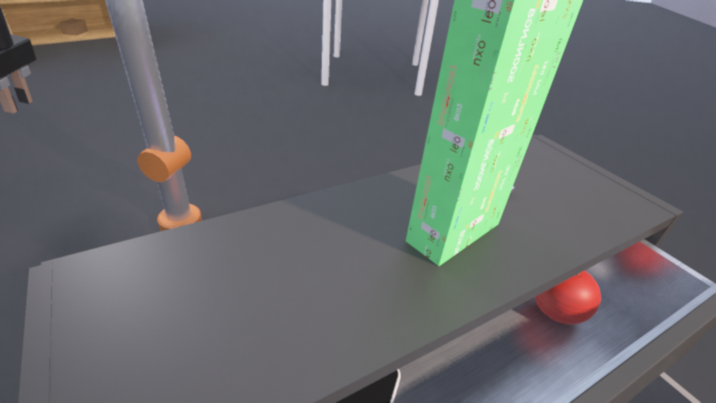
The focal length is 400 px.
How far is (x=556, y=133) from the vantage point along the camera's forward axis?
1.41 meters

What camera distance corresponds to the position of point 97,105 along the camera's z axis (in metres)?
1.31

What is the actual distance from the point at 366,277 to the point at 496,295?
0.10 metres

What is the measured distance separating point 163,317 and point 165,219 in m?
0.65

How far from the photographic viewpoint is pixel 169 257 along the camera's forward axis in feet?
0.95

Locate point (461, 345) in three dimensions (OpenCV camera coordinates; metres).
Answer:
(0.101, 0.140, 0.388)

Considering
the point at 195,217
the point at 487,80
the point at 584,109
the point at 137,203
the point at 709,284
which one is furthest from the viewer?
the point at 584,109

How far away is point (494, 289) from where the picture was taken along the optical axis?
0.29m

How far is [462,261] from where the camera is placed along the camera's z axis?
0.31 meters

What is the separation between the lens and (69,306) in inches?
9.87

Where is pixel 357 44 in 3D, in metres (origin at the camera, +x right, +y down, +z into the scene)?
(-0.002, -0.833, 2.108)

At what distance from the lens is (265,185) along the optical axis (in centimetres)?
102.0

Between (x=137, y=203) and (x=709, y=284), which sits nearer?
(x=709, y=284)

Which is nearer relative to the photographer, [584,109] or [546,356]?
[546,356]

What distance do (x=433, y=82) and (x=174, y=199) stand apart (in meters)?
1.27

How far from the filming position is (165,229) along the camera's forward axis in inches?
32.40

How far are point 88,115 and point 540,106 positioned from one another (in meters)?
1.38

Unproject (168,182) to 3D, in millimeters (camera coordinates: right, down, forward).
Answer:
(-369, -37, 773)

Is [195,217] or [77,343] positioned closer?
[77,343]

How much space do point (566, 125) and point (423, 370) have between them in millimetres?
1394

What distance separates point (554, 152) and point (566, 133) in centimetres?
108.6

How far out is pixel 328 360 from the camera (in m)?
0.23

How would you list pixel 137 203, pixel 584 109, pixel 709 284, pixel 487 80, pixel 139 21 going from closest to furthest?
pixel 487 80 < pixel 709 284 < pixel 139 21 < pixel 137 203 < pixel 584 109
